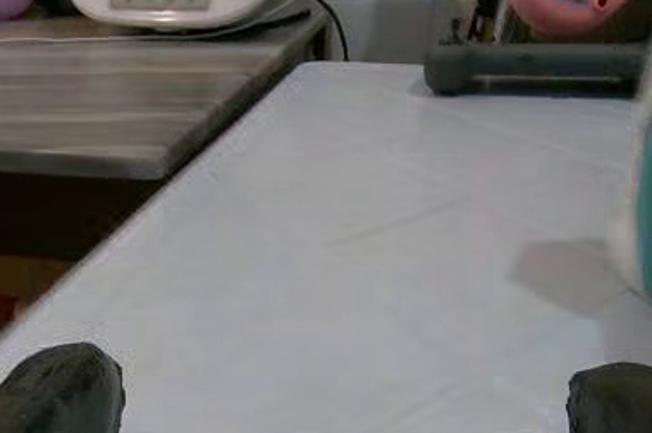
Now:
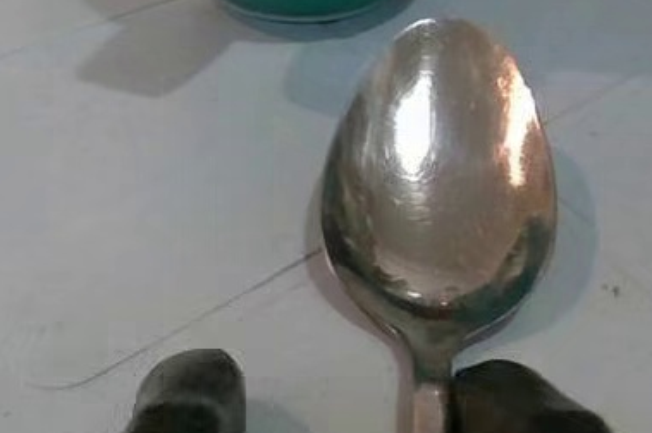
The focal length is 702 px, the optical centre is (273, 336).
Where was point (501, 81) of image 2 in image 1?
out of view
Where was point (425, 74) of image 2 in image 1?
out of view
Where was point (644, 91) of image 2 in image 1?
out of view
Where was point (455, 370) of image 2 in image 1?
out of view
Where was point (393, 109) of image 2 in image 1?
out of view
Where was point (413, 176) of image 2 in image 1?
out of view
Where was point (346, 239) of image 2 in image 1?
out of view
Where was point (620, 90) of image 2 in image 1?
out of view
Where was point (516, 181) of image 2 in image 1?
out of view
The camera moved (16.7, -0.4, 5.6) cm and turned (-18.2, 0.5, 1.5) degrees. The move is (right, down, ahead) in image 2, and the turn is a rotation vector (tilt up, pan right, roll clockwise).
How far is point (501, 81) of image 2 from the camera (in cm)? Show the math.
Match in image 1: out of view, so can't triangulate
Estimated depth ≈ 12.3 cm
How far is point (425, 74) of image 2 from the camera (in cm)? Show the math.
Match in image 1: out of view, so can't triangulate
Estimated depth ≈ 12.2 cm
